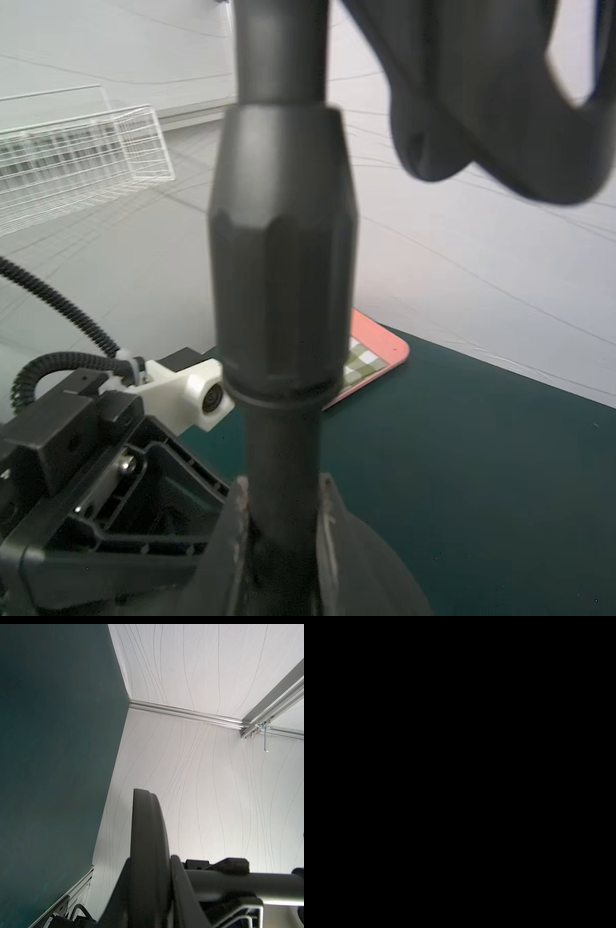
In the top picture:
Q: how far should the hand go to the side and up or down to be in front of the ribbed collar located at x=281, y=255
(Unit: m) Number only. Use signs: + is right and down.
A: (+0.001, -0.070)
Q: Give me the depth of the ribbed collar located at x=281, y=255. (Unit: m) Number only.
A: 0.054
